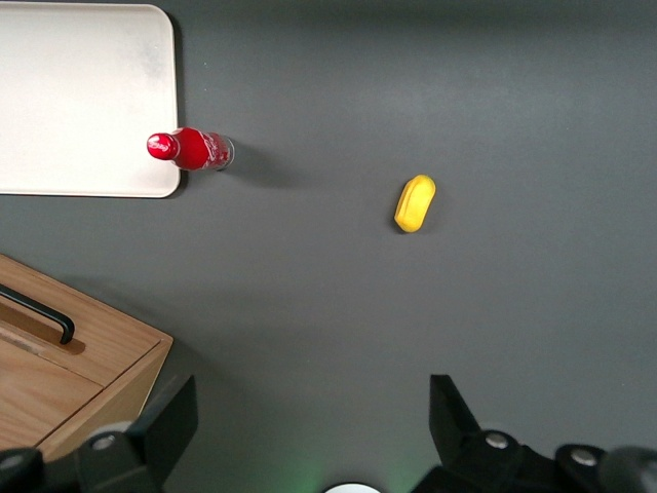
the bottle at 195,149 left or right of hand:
left
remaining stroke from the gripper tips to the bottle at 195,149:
321 millimetres
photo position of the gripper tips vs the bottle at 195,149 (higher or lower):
lower
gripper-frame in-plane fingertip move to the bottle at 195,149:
152 millimetres left; 127 millimetres up
